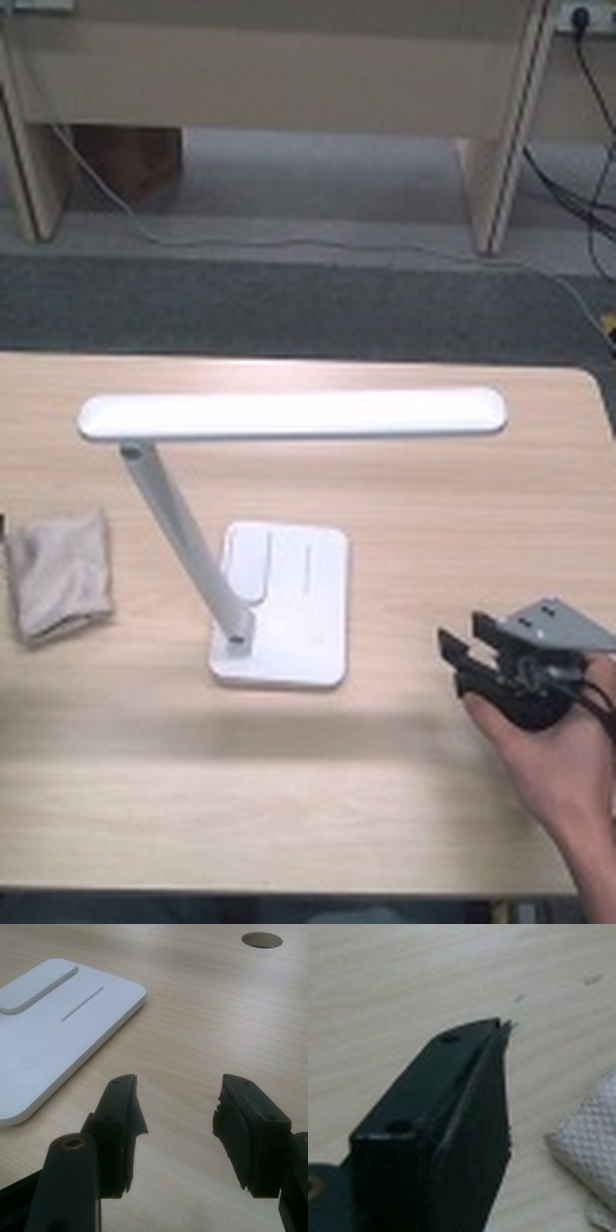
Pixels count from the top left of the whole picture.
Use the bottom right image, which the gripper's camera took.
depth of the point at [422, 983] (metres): 0.286
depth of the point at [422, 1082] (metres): 0.085
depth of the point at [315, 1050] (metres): 0.276
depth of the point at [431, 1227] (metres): 0.075
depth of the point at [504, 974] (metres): 0.281
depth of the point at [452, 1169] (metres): 0.080
